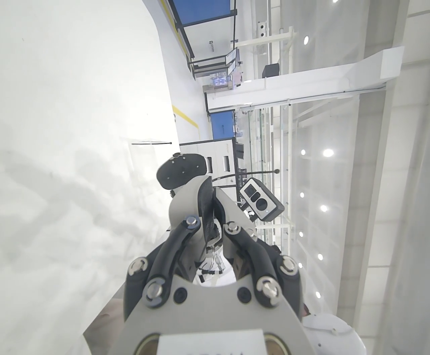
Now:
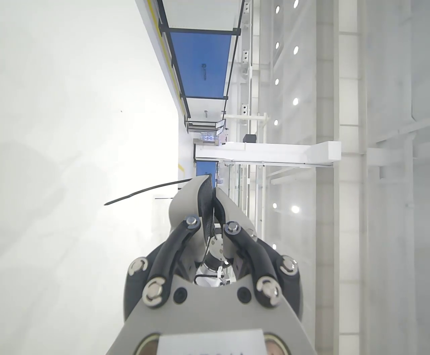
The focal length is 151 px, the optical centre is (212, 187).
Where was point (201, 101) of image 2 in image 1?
[203, 27]
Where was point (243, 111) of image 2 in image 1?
[260, 33]
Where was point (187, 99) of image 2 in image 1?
[185, 28]
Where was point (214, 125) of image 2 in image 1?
[224, 60]
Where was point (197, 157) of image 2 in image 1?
[210, 109]
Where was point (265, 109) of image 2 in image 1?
[290, 21]
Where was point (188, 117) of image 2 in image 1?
[192, 57]
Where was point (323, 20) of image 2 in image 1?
out of view
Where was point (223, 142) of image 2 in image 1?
[238, 83]
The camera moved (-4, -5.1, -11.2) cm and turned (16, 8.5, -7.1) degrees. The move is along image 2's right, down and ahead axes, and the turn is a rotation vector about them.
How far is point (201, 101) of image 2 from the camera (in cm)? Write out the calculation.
In image 1: (203, 27)
Lens distortion: small
Without the rotation = (203, 27) rotated by (-16, -8.5, 7.1) degrees = (198, 95)
Disparity in y = 95 - 101 = -6 px, too small to triangulate
Depth by eye: about 296.6 cm
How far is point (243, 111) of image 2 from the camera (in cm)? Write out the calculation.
In image 1: (260, 33)
Lens distortion: small
Without the rotation = (260, 33) rotated by (-16, -8.5, 7.1) degrees = (242, 109)
Disparity in y = 109 - 111 = -2 px, too small to triangulate
Depth by eye: about 453.0 cm
